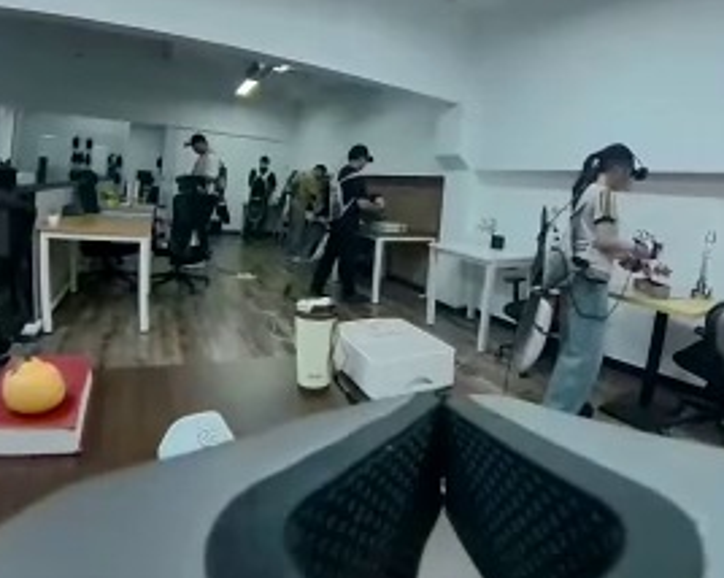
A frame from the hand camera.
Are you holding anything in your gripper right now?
No, nothing appears to be held between the gripper's jaws.

What's the camera's distance to the surface at (225, 325)?
Roughly 3.4 m.

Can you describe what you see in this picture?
Several people wearing caps stand and work at tables in a bright room with a wood-look floor, while a dark tabletop in front holds a book with a round yellow-orange object on it, a pale bottle and a white box.

What's the depth to the spot near (193, 436)?
Roughly 0.6 m from the viewpoint.

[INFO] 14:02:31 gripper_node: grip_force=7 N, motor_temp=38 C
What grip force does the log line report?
7 N

Looking at this photo, what's the depth of the surface at (722, 36)?
Depth: 1.5 m.

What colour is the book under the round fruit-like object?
The book has a red cover.

the depth at the surface at (433, 252)?
I'd say 3.7 m.

